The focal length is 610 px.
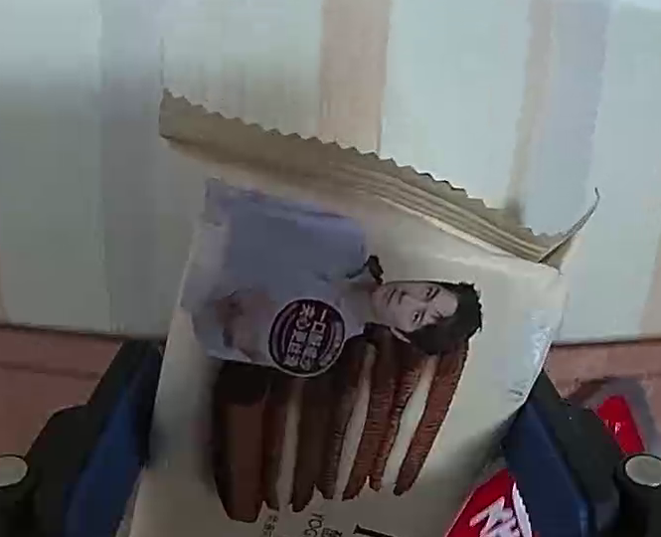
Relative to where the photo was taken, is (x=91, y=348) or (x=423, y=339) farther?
(x=91, y=348)

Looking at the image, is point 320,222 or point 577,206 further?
point 577,206

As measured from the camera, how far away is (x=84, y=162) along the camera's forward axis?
0.162m

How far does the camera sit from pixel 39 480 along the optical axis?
6.9cm

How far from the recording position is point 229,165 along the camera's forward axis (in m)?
0.082

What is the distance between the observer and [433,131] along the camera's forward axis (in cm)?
16.6

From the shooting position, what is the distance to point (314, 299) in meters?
0.085

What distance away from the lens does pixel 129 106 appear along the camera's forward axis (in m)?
0.157

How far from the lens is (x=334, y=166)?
0.275 feet

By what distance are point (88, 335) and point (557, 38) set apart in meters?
0.169

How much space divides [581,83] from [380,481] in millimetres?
128

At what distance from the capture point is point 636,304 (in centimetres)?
19.7

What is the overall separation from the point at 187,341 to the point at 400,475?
0.040m

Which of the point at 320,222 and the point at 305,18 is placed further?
the point at 305,18

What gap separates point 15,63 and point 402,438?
142 millimetres

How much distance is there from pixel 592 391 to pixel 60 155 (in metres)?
0.195

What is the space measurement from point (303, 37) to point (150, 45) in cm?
4.1

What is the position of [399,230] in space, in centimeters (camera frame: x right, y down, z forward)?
(0.9, -0.5, 8.4)

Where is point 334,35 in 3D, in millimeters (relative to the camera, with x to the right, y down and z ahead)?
(1, -61, 154)

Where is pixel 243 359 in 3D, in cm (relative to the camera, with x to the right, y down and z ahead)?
(-1.2, 1.3, 8.7)

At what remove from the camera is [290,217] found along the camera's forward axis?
0.268 feet
